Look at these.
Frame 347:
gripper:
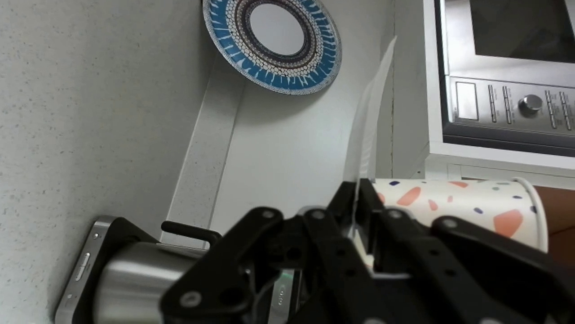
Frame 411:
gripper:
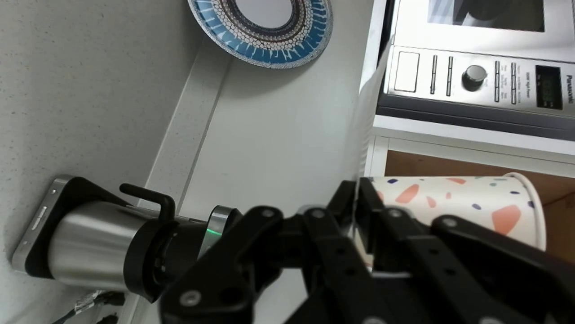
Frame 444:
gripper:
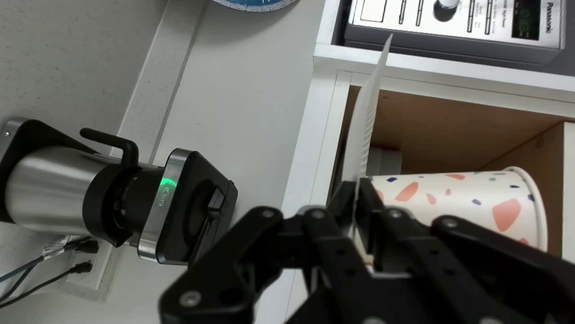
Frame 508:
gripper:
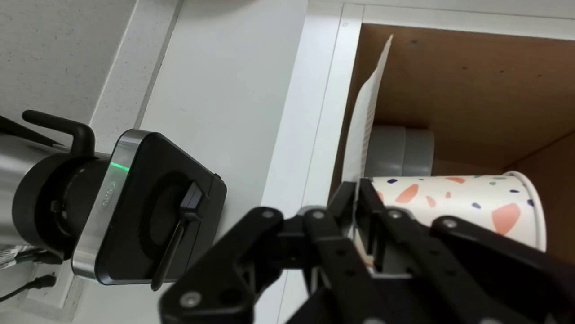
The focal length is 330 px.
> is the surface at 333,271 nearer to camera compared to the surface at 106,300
yes
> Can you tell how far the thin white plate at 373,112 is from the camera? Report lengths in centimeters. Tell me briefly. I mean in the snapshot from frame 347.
About 18.7 centimetres from the camera.
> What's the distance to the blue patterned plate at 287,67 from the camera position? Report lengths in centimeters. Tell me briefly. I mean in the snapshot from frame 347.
89.3 centimetres, roughly.
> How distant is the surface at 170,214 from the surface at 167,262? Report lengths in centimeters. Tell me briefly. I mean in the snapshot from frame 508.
Somewhere around 5.9 centimetres.
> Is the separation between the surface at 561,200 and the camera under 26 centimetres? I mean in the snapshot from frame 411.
no
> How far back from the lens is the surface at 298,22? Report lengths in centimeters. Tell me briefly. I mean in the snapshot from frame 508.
Depth: 70.5 centimetres.
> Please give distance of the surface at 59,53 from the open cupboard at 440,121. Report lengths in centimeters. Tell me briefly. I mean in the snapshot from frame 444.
They're about 67.0 centimetres apart.
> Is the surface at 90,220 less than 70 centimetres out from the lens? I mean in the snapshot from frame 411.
yes
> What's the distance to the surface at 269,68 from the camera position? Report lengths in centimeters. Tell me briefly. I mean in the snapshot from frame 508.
Looks like 68.5 centimetres.
